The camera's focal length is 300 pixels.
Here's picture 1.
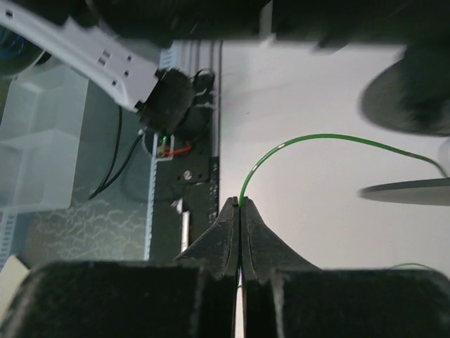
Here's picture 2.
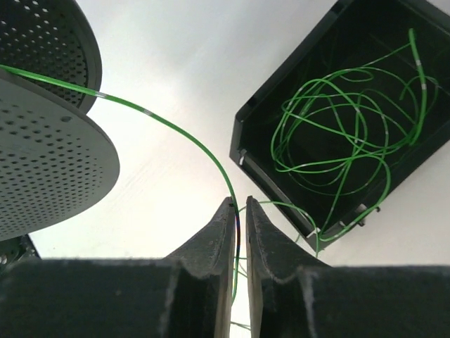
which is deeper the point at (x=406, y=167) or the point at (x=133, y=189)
point at (x=133, y=189)
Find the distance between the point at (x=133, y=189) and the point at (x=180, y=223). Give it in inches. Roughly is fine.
3
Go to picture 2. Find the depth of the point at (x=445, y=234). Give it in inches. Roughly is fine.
9
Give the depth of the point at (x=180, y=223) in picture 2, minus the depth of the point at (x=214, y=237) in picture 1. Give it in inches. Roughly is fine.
10
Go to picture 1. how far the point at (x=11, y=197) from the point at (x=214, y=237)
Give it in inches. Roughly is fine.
28
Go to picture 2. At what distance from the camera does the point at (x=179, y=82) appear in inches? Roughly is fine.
14
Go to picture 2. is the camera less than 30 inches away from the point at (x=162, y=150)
yes
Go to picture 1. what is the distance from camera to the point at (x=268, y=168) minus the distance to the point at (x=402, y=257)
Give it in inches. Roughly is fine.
4
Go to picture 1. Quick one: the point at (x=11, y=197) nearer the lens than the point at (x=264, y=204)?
no
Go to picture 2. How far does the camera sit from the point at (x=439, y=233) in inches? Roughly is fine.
9
